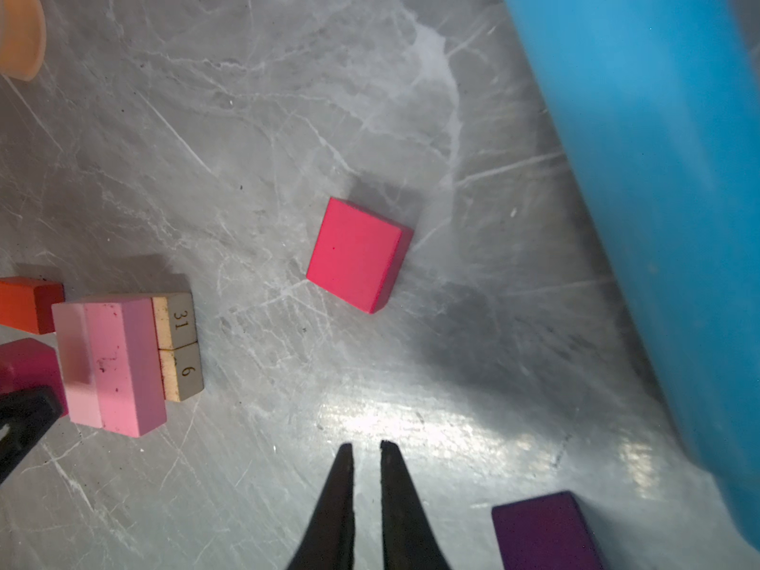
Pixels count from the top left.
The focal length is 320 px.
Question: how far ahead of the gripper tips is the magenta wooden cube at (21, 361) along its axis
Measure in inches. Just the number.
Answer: 1.8

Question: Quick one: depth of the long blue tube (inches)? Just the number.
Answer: 2.5

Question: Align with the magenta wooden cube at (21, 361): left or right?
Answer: left

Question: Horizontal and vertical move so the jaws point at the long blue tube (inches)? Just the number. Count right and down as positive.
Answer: [+2.2, -3.6]

